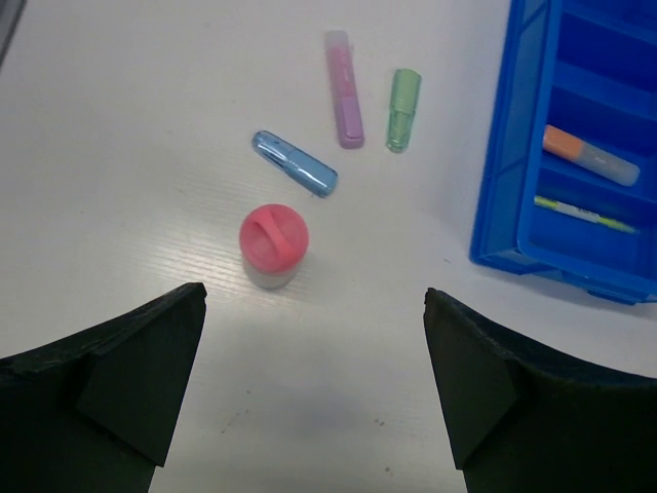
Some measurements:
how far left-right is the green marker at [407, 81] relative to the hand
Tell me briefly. Roughly 81 mm to the right.
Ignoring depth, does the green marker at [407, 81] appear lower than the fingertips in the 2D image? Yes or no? No.
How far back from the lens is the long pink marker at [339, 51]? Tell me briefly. Looks like 392 mm.
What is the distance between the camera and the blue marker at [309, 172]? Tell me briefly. Somewhere near 362 mm.
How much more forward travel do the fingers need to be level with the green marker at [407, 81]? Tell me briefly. Around 299 mm to go.
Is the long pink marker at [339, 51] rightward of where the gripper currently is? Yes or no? yes
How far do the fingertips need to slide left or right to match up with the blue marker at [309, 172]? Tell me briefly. Just about 13 mm to the left.
